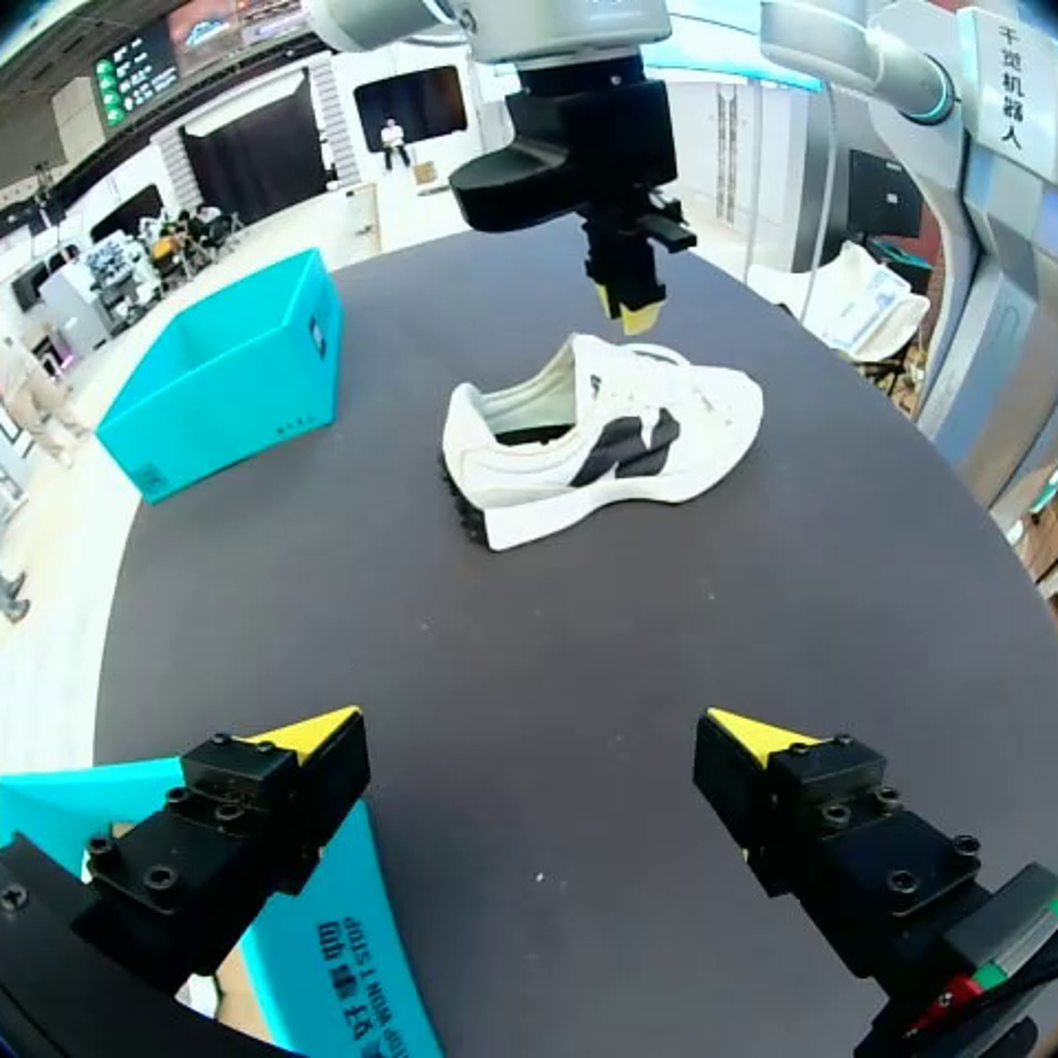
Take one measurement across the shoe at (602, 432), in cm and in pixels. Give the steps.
Actual span ~ 13.4 cm
Edge pixels: (576, 335), (621, 501)
Span in pixels = sqrt((621 - 576)**2 + (501 - 335)**2) = 172 px
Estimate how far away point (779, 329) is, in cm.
53.3
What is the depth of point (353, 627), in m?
0.340
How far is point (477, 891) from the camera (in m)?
0.222
